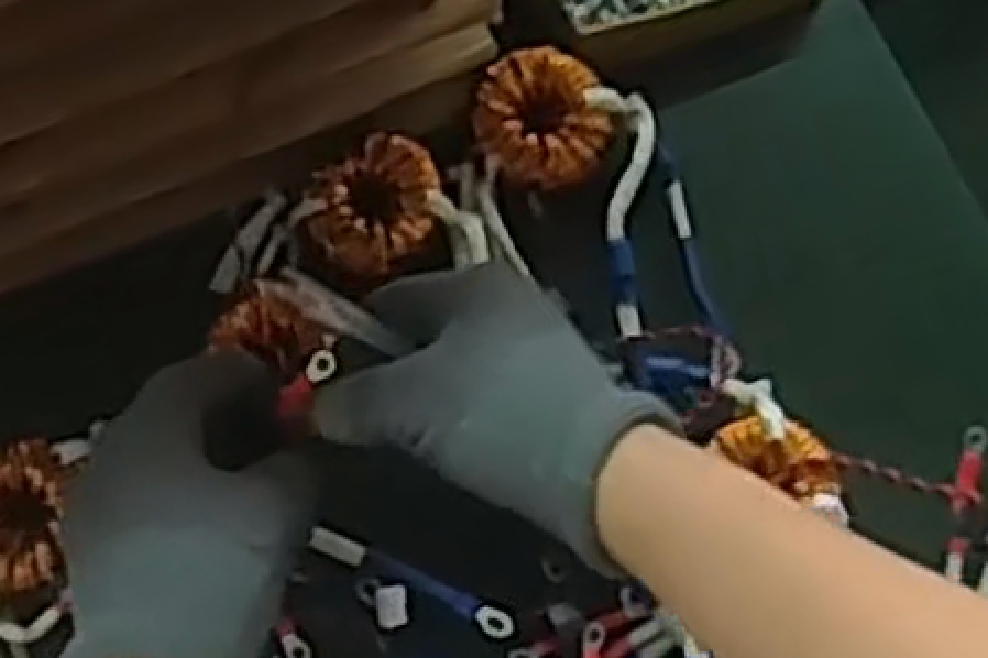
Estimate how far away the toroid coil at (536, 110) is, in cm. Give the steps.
Opposite edges: (545, 44), (545, 194)
True size ≈ 6.3 cm
Size in pixels = 194 - 44 = 150 px
Focal length ≈ 1550 px
Distance = focal length × true size / size in pixels = 1550 × 6.3 / 150 = 65.1 cm
